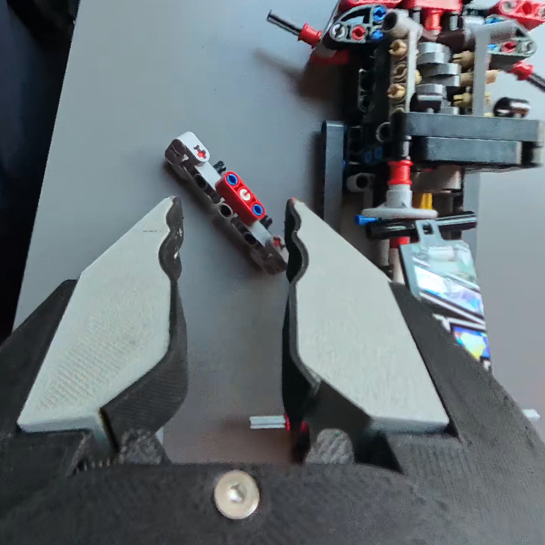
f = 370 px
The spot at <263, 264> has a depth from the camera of 0.168m.
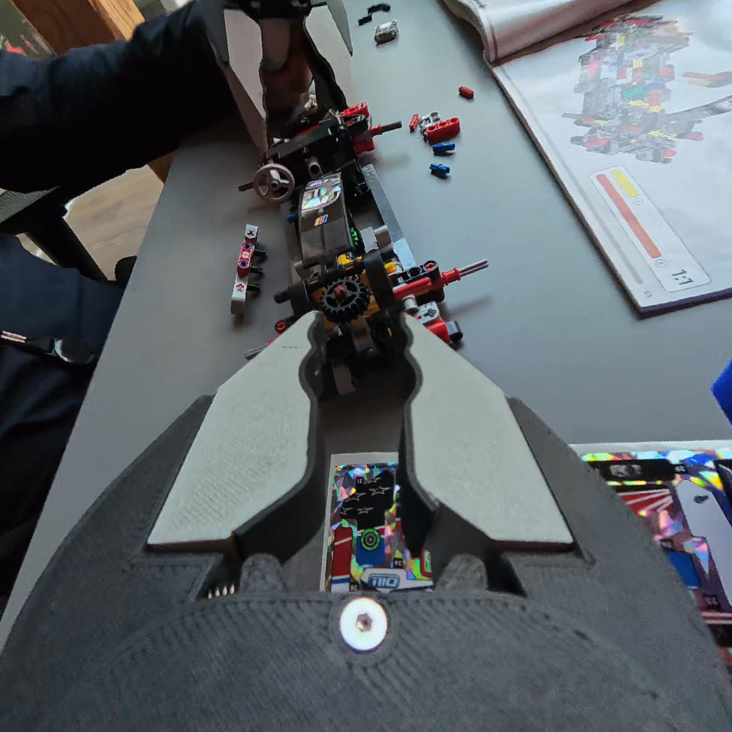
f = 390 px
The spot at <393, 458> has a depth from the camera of 0.175m.
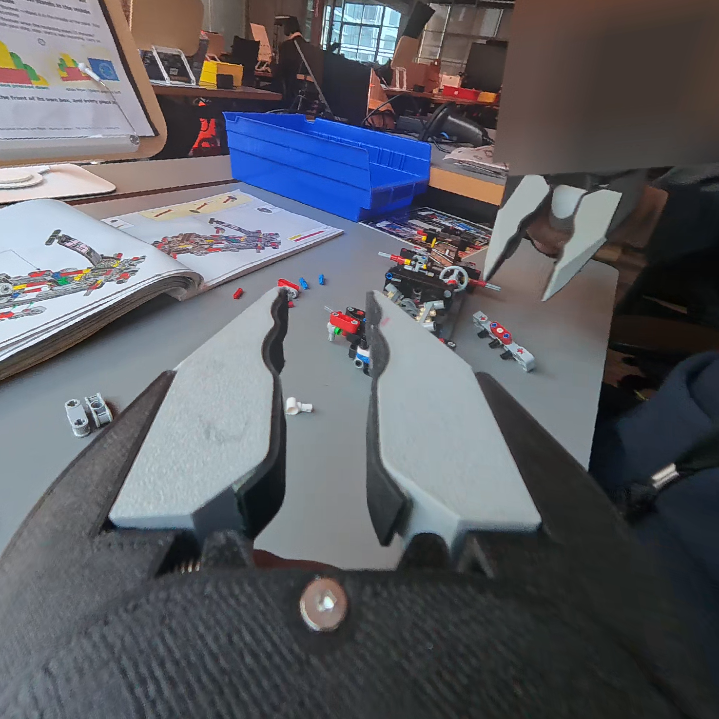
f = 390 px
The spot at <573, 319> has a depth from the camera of 0.428m.
